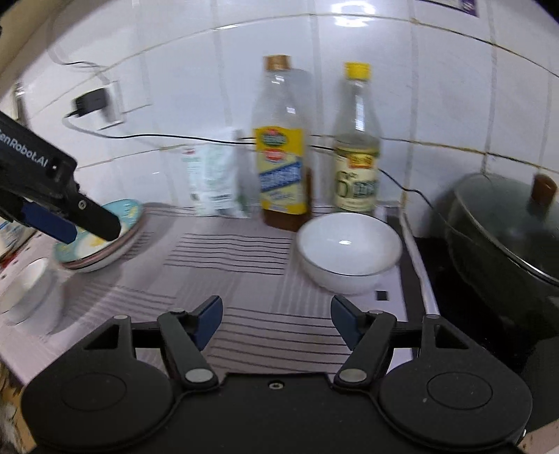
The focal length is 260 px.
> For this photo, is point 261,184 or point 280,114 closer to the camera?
point 280,114
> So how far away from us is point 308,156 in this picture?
around 36.2 cm
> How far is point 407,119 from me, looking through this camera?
around 34.0 cm
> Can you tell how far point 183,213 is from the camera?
around 49.1 cm
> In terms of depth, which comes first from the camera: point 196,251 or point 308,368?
point 308,368
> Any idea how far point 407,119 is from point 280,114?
around 20.5 cm
